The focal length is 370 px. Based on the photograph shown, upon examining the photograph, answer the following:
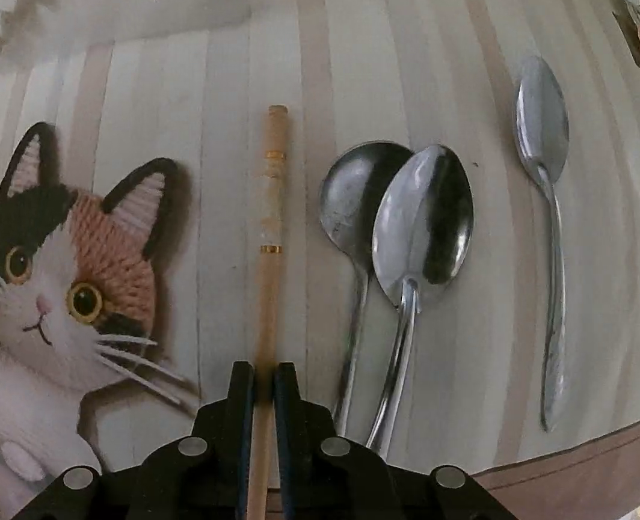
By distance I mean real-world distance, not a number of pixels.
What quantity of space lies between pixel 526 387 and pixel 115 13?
26.1cm

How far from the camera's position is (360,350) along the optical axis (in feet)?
0.445

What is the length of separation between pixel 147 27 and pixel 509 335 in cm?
21.1

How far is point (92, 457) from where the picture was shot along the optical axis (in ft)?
0.400

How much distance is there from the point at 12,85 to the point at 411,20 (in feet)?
0.658

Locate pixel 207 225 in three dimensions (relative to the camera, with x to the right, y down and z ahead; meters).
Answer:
(-0.041, -0.013, 0.133)

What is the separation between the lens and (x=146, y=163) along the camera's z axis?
0.431 feet

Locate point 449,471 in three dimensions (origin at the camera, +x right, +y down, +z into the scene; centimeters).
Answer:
(3.0, 4.4, 6.7)

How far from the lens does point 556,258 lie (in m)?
0.146

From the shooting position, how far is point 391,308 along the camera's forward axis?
138 mm

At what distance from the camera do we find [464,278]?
0.462ft

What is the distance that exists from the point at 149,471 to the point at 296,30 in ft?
0.541

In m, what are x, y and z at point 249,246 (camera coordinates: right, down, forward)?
(-0.025, -0.005, 0.134)

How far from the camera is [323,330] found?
135 millimetres

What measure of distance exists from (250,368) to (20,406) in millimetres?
117

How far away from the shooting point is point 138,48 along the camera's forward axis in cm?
13.2

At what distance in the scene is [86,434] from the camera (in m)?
0.122

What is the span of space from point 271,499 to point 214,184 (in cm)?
12.9

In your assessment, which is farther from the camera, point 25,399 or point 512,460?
point 512,460
